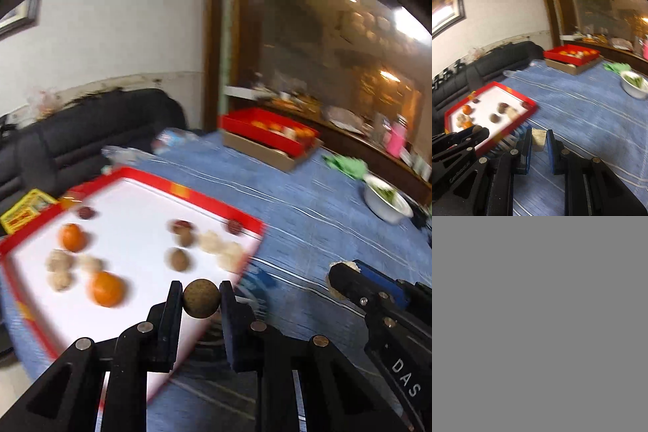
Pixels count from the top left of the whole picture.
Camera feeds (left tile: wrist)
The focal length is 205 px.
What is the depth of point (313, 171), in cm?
45.0
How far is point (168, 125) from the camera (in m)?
1.162
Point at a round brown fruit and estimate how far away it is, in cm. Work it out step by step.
Pixel: (202, 298)
Opposite edges: (201, 278), (201, 318)
Apparent span = 318 - 278 = 40 px
Actual span ≈ 2.3 cm
Distance = focal length × actual span / apparent span = 205 × 2.3 / 40 = 11.8 cm
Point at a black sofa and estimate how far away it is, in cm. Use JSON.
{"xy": [29, 159], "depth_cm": 72.6}
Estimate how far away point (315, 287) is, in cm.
21.6
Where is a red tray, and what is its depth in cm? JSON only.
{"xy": [211, 203], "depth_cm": 28.9}
